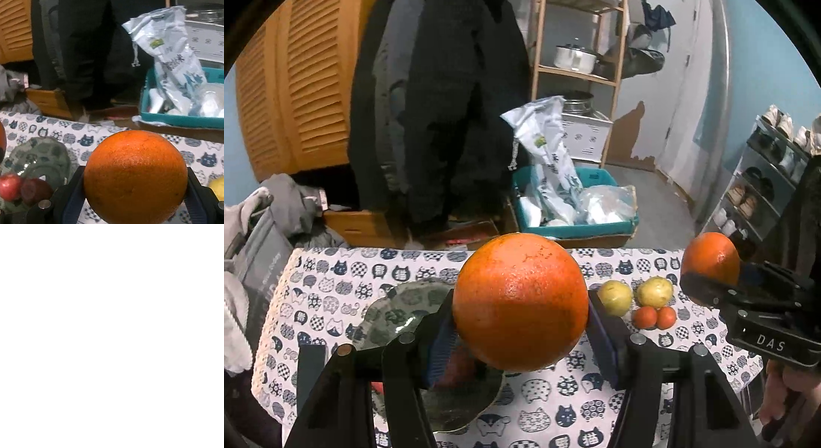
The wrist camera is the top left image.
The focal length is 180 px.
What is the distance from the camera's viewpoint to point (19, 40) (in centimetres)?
77.6

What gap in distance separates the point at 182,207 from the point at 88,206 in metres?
0.189

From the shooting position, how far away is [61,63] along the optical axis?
25.50 inches

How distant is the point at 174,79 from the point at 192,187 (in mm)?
490

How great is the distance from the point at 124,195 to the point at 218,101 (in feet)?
1.706

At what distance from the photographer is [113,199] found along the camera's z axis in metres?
0.083

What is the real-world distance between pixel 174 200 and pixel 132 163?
3.1 centimetres

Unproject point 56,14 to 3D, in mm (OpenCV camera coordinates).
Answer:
(-197, -337, 527)

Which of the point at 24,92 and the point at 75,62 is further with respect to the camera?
the point at 24,92

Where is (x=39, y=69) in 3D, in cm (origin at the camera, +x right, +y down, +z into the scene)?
(-32.2, -18.8, 73.1)

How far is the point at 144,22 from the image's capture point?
18.38 inches

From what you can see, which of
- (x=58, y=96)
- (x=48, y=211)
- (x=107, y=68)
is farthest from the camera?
(x=58, y=96)

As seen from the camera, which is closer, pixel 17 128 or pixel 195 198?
pixel 195 198

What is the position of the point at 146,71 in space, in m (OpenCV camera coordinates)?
(0.128, -0.154, 0.652)

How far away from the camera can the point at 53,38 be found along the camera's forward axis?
1.933 feet

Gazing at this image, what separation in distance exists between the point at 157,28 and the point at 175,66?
13.3 centimetres

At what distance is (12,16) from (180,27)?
762 millimetres

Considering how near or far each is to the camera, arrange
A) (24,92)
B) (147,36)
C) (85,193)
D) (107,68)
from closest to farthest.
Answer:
(85,193) → (147,36) → (107,68) → (24,92)

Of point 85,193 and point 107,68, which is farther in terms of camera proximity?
point 107,68

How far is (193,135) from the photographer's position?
514 millimetres

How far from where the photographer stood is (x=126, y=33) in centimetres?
54.7

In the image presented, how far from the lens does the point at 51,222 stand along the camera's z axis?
64 millimetres

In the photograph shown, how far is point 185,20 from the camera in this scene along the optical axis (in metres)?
0.567
